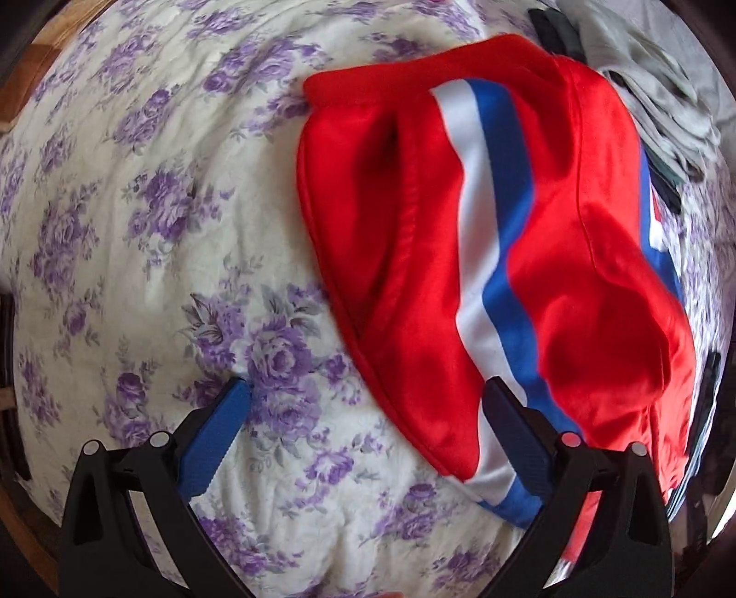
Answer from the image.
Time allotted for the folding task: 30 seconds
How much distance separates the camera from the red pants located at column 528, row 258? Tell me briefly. Looks like 0.131 m.
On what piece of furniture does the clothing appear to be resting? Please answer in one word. Bed
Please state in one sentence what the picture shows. The picture shows a two-fingered gripper positioned over a striped red garment on a floral sheet.
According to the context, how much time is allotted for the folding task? 30 seconds
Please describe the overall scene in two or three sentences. A red garment with white and blue stripes lies on pale fabric printed with purple flowers. Folded grey and dark clothing rests near the upper right corner. Two dark gripper fingers with blue inner pads extend into view from the bottom edge.
